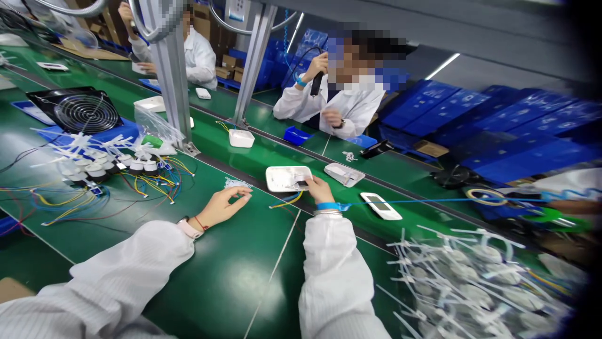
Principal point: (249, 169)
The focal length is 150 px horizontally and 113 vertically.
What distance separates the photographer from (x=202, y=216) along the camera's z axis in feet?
0.918

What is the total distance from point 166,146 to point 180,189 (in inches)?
7.58

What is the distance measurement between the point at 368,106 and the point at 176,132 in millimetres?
908

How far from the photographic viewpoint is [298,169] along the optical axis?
44.0 cm

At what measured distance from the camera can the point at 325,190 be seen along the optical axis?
36.6cm

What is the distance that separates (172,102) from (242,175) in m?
0.310

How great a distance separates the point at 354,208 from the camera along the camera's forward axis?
19.12 inches

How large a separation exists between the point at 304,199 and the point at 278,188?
0.310ft

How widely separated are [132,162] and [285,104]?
753 millimetres

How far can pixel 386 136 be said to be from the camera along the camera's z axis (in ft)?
14.052

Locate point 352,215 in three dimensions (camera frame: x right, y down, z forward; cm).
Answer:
(32.6, 19.5, 46.4)

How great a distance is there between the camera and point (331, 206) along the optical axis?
342 millimetres

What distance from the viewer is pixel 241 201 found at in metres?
0.296

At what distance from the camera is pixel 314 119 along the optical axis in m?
0.879

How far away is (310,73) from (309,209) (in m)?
0.743

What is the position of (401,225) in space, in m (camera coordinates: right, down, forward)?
(0.478, 0.236, 0.460)

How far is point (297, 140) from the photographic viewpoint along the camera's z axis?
26.26 inches

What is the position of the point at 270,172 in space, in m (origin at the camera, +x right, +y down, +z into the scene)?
(0.060, 0.011, 0.422)
